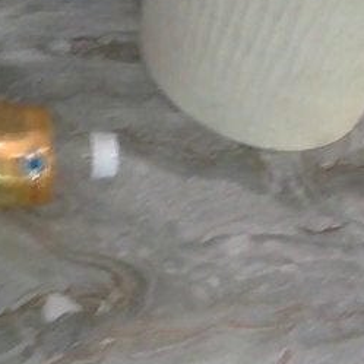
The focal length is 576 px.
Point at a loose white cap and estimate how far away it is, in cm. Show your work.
Position in the image: (106, 154)
Endpoints: (104, 132), (104, 177)
Size in the image = 177 - 132 = 45 px
Physical size: about 3.0 cm
Distance = focal length * physical size / size in the image = 576 * 3.0 / 45 = 38.4 cm
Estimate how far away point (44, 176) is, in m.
0.346
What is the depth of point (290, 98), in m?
0.428
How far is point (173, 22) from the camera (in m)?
0.418
